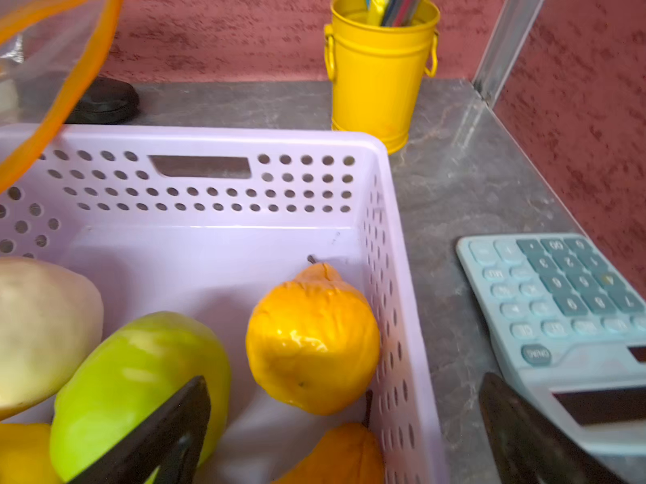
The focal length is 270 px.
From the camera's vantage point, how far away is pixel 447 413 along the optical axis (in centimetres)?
16.2

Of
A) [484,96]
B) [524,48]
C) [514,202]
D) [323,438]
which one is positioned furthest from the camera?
[484,96]

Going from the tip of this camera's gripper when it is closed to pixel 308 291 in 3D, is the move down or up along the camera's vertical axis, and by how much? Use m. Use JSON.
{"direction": "up", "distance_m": 0.026}

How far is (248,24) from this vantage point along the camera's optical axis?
35.9 cm

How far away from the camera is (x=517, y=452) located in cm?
7.5

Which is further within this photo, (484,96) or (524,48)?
(484,96)

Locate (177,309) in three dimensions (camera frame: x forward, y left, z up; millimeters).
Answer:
(204, 104, -45)

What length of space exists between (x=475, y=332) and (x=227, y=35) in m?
0.43

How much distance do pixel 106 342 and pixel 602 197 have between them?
440 millimetres

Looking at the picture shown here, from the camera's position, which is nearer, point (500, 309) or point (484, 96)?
point (500, 309)

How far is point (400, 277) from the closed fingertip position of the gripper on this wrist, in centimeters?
5.4

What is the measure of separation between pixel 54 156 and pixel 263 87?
0.26 m

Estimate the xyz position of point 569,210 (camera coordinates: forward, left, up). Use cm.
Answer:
(31.9, -31.1, 3.7)

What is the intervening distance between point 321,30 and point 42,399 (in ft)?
1.41

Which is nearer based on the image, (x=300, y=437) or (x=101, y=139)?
(x=300, y=437)

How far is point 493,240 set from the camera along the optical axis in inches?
8.67

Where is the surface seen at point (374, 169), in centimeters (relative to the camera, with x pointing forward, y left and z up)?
(17.9, -3.5, 4.5)

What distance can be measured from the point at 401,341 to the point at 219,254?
16.4cm

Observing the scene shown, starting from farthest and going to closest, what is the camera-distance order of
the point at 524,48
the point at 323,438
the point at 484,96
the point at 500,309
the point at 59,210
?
1. the point at 484,96
2. the point at 524,48
3. the point at 59,210
4. the point at 500,309
5. the point at 323,438

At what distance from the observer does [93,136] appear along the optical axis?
0.601ft

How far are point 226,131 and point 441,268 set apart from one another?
18.8 cm

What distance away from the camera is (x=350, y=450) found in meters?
0.13

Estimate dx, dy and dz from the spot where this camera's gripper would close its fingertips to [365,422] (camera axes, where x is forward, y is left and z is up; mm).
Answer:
(62, -18, -49)

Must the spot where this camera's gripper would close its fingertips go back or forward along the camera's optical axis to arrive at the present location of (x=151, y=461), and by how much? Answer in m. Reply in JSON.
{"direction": "back", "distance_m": 0.022}

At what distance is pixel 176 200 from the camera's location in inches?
8.80

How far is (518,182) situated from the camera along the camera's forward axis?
276mm

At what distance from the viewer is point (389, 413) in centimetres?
13.2
